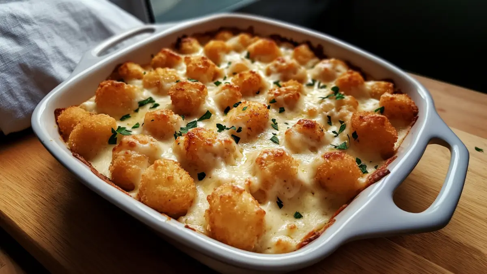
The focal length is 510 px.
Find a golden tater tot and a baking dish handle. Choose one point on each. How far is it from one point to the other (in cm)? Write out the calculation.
Golden tater tot: at (234, 217), depth ≈ 29.8 cm
Baking dish handle: at (439, 208), depth ≈ 29.9 cm
Difference in the image plane ≈ 12.0 cm
Depth difference = 29.9 − 29.8 = 0.1 cm
Total distance = √(difference in the image plane² + depth difference²) = √(12.0² + 0.1²) = 12.0 cm
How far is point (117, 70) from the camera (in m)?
0.436
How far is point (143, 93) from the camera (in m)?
0.414
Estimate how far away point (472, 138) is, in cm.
42.2
